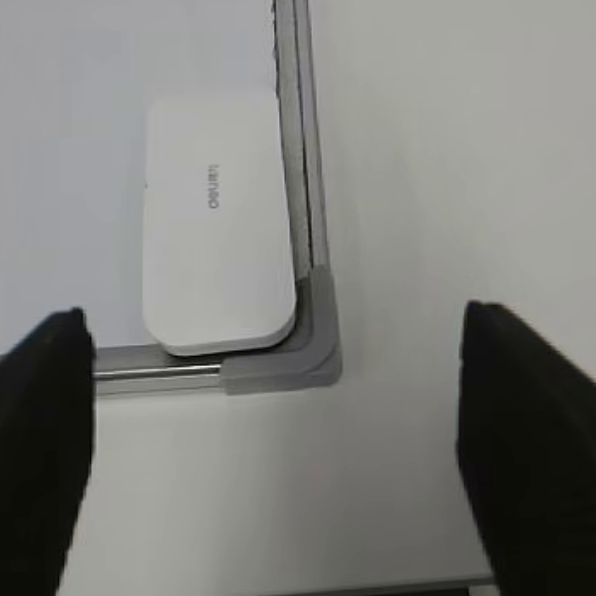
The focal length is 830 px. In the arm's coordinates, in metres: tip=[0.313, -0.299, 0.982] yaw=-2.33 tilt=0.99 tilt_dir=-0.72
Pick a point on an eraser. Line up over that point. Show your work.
Eraser: at (217, 227)
Spot straight below the gripper: (300, 569)
Offset right in the image ≈ -0.030 m
Offset up in the image ≈ 0.129 m
Image right, in the arm's axes = (cos(yaw), sin(yaw)) = (cos(-2.33), sin(-2.33)) = (-0.688, -0.725)
Image up, in the arm's axes = (-sin(yaw), cos(yaw)) = (0.725, -0.688)
Move = offset right · image right + offset up · image up = -0.030 · (-0.688, -0.725) + 0.129 · (0.725, -0.688) = (0.114, -0.067) m
Goal = tip + move = (0.313, -0.299) + (0.114, -0.067) = (0.427, -0.366) m
Length of the move = √(0.114² + (-0.067)²) = 0.132 m
Lined up before moving (within 0.02 m)? 0.132 ≥ 0.02, so no
